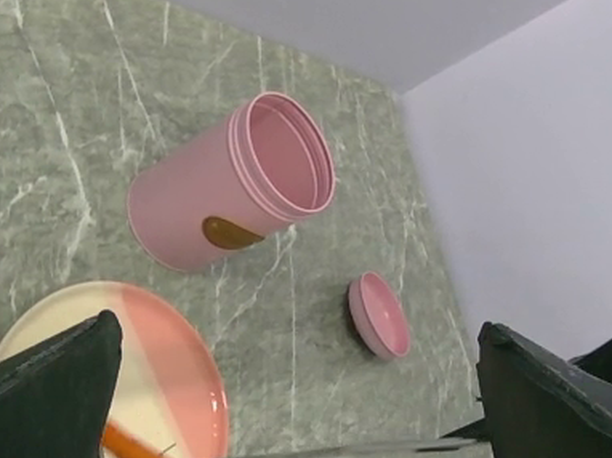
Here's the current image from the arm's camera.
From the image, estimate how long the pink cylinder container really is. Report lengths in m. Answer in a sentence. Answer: The maximum extent of the pink cylinder container is roughly 0.185 m.
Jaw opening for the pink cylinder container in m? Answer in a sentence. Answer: The real width of the pink cylinder container is roughly 0.100 m.
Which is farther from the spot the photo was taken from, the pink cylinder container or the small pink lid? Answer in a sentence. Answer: Between the small pink lid and the pink cylinder container, the one that lies farther from the camera is the small pink lid.
